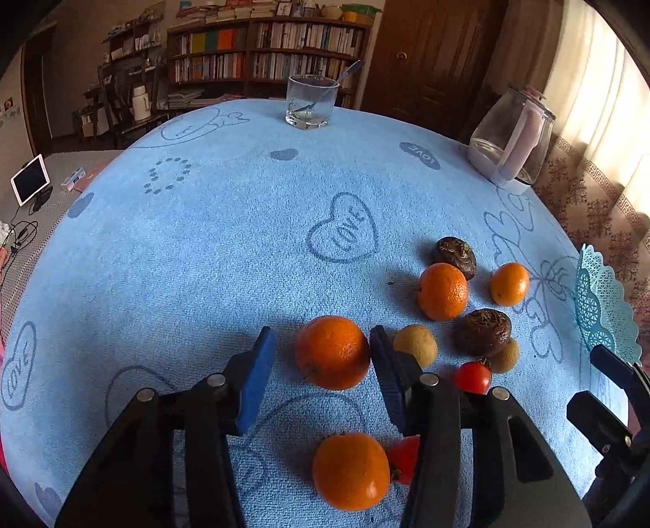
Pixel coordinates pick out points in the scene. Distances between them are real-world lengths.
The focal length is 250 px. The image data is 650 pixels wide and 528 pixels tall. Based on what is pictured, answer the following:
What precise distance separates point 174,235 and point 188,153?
134 mm

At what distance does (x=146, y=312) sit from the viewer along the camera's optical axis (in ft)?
0.424

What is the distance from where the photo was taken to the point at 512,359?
0.129 meters

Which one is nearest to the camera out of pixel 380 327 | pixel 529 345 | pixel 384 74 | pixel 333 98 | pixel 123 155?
pixel 380 327

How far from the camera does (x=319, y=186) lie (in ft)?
0.756

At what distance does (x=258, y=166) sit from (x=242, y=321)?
168mm

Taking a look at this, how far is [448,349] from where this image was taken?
0.151 meters

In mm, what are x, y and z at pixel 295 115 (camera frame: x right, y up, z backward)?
(-40, 228, -323)

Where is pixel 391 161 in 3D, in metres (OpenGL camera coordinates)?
(0.090, 0.139, -0.298)

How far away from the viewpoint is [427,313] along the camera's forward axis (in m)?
0.155

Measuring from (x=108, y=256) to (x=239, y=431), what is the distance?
0.172 m

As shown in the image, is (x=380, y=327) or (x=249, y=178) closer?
(x=380, y=327)

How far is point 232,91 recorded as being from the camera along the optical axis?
157.6cm

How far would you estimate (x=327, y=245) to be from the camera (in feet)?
0.618

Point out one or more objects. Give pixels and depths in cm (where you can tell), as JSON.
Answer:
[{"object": "tablet", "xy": [29, 178]}, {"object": "tomato", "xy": [404, 459], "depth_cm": 8.9}, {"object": "spoon", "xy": [350, 70], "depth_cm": 25.1}]

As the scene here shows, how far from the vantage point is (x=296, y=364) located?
132 mm

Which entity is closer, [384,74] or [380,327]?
[380,327]

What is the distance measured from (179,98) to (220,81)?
16.46 inches
